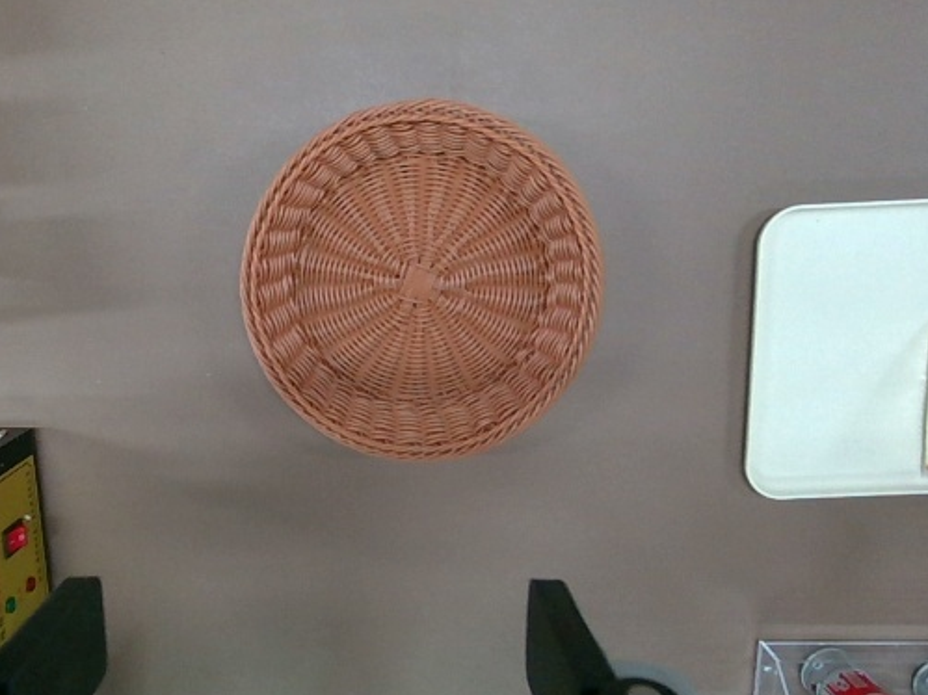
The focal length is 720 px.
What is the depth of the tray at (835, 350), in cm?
65.4
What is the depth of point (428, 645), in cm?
71.3
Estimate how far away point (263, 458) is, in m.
0.679
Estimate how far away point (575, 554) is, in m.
0.687
